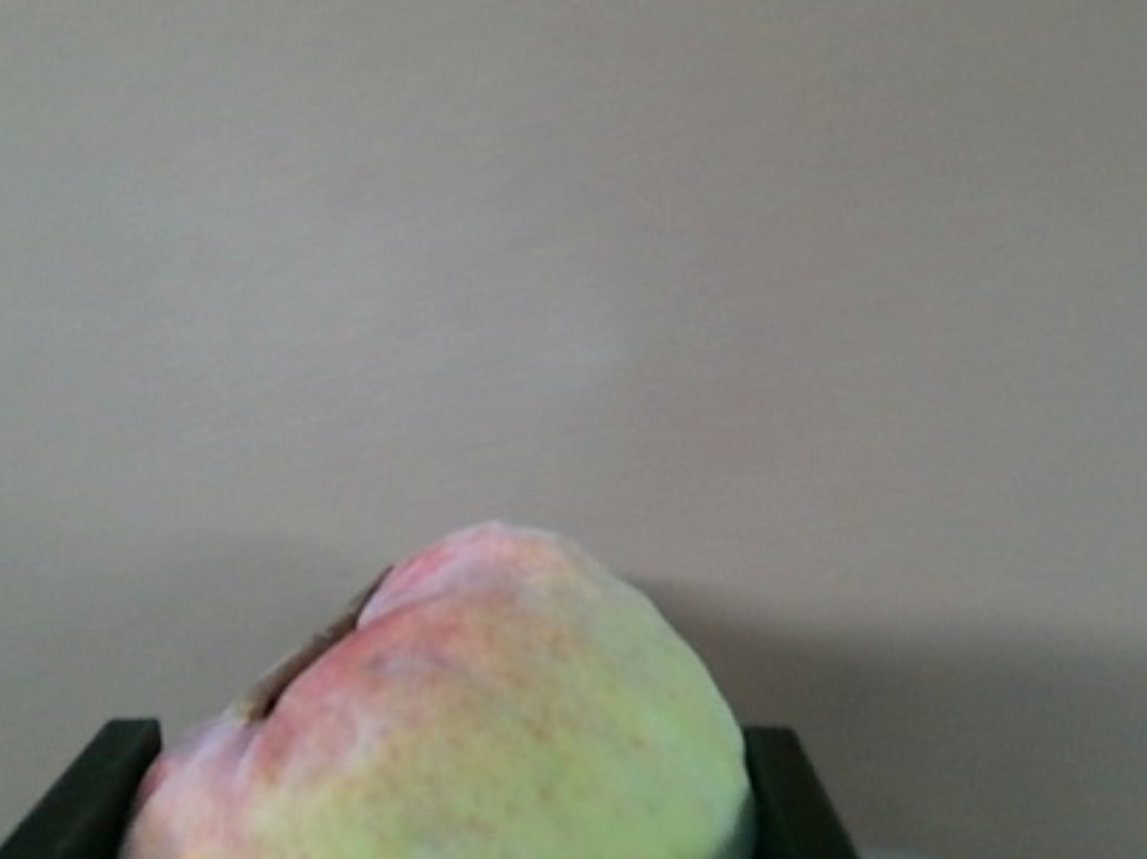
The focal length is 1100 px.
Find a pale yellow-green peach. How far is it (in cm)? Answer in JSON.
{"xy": [464, 823], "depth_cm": 11.4}
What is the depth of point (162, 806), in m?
0.126
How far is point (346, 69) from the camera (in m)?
0.231
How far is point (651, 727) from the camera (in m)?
0.127
